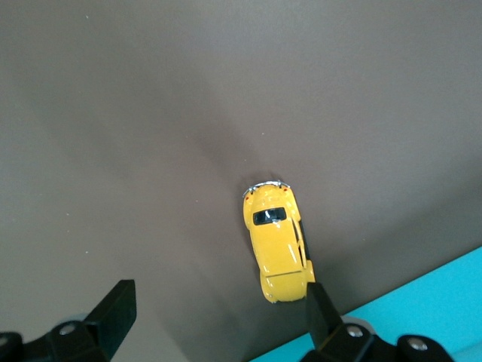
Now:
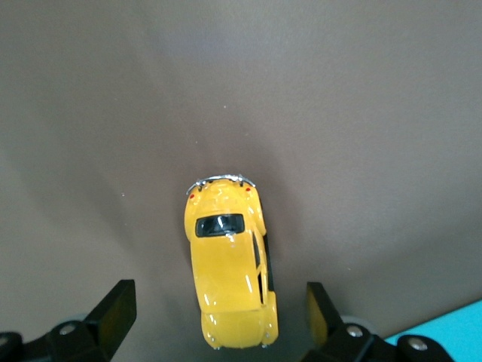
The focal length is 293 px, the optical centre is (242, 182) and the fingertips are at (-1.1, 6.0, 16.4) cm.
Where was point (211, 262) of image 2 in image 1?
[265, 242]
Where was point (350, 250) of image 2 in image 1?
[363, 225]
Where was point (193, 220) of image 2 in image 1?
[250, 214]
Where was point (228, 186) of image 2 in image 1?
[271, 189]
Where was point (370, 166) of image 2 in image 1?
[372, 164]
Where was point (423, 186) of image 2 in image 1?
[414, 174]
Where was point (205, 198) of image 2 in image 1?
[257, 199]
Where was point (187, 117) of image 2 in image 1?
[237, 143]
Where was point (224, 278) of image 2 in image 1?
[275, 252]
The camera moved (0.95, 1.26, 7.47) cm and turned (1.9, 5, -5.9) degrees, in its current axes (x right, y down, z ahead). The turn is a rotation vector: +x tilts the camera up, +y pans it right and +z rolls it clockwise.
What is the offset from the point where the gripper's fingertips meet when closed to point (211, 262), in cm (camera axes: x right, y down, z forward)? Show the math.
Match in image 1: (265, 242)
Lens distortion: small
With the camera's turn undone = (265, 242) rotated by (-1.9, -5, 5.9) degrees = (233, 253)
Disparity in x = 233 − 211 = 22 px
Pixels from centre = 233 − 242 = -9 px
Depth = (focal length × move right − pixels from centre × move ahead) / disparity = (293 × 0.95 − (-9) × 7.47) / 22 = (278.35 − (-67.23)) / 22 = 345.58 / 22 = 15.7 cm
Right of the camera = (x − centre x) × depth / focal length = (211 − 242) × 15.7 / 293 = -1.7 cm
Down from the camera = (y − centre y) × depth / focal length = (262 − 182) × 15.7 / 293 = 4.3 cm
Offset = (right, down, depth) − fingertips = (-1.7, 4.3, 15.7) − (-1.1, 6.0, 16.4) = (-0.6, -1.7, -0.7) cm
Is that point where the fingertips would close? maybe
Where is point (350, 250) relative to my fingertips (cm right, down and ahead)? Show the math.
Match in image 1: (363, 225)
Lens distortion: small
With the camera's turn undone = (363, 225) rotated by (-1.9, -5, 5.9) degrees = (329, 244)
Disparity in x = 329 − 350 = -21 px
Pixels from centre = 329 − 242 = 87 px
Depth = (focal length × move right − pixels from centre × move ahead) / disparity = (293 × 0.95 − 87 × 7.47) / (-21) = (278.35 − 649.89) / (-21) = -371.54 / (-21) = 17.7 cm
Right of the camera = (x − centre x) × depth / focal length = (350 − 242) × 17.7 / 293 = 6.5 cm
Down from the camera = (y − centre y) × depth / focal length = (250 − 182) × 17.7 / 293 = 4.1 cm
Offset = (right, down, depth) − fingertips = (6.5, 4.1, 17.7) − (-1.1, 6.0, 16.4) = (7.6, -1.9, 1.3) cm
Is that point where the fingertips would close? no
